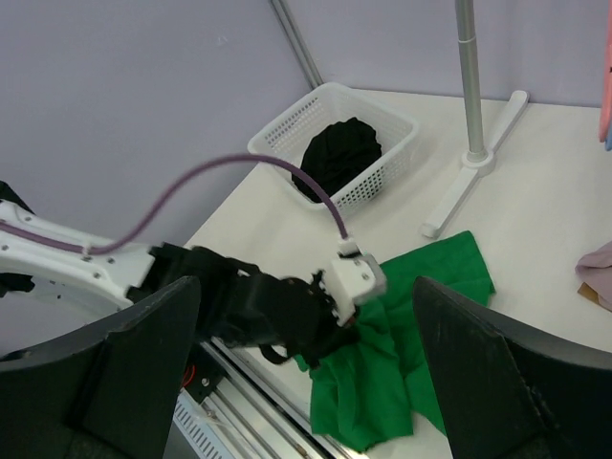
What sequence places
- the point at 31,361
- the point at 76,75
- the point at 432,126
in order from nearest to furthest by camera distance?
the point at 31,361 → the point at 76,75 → the point at 432,126

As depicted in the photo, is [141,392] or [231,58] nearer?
[141,392]

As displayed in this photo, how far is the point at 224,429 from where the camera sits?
0.595 metres

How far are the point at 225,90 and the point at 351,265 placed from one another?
2.278ft

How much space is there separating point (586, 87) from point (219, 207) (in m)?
0.802

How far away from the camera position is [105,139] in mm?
771

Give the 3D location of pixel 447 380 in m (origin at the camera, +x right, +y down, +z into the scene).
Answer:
(0.041, 0.044, 0.112)

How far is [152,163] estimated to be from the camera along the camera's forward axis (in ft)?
2.806

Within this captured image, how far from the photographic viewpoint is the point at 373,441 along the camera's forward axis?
0.475 metres

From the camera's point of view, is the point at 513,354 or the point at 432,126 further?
the point at 432,126

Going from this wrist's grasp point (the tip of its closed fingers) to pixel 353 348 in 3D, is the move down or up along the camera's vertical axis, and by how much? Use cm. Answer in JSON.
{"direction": "down", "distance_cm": 14.0}

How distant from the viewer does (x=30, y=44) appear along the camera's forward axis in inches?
25.21

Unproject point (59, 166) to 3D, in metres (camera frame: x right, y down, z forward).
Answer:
(-0.493, -0.132, 0.730)

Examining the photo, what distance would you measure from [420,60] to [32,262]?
2.636 feet

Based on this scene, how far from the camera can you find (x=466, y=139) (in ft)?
2.449

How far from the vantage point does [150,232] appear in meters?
0.910

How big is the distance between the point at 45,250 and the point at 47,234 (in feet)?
0.057

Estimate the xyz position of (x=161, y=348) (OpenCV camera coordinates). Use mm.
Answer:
(-43, 34, 109)

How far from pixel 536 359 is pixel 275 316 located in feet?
0.891

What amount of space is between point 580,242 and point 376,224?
0.321 meters

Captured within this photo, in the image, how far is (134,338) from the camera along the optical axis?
9.2cm

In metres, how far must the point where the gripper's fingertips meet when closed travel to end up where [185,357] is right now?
0.051

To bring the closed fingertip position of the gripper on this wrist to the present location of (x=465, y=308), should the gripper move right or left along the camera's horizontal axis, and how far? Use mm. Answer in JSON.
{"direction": "right", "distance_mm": 45}

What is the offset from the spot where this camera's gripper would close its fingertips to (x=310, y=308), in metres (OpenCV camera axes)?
(0.002, 0.050, 0.199)

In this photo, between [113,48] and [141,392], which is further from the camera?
[113,48]

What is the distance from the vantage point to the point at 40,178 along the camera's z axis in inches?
28.13

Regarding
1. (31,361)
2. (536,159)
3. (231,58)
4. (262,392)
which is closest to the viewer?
(31,361)
